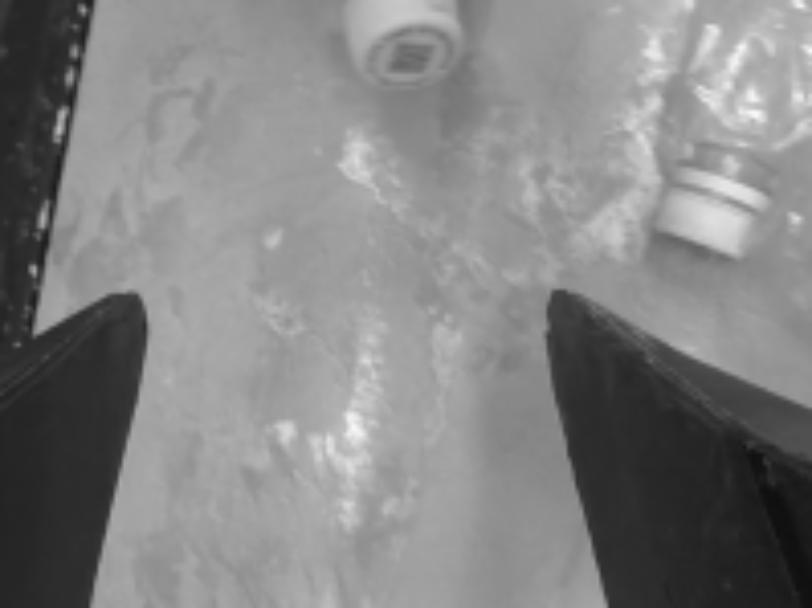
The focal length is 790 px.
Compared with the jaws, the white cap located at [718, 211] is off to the right.
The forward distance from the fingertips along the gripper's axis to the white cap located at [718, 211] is 0.08m.
